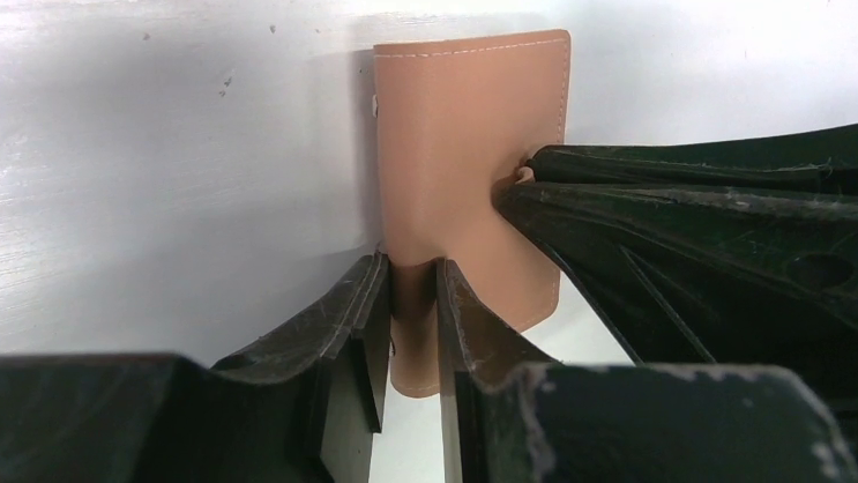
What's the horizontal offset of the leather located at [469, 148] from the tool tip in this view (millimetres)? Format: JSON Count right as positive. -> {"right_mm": 16}
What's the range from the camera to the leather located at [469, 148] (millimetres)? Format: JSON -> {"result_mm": 141}
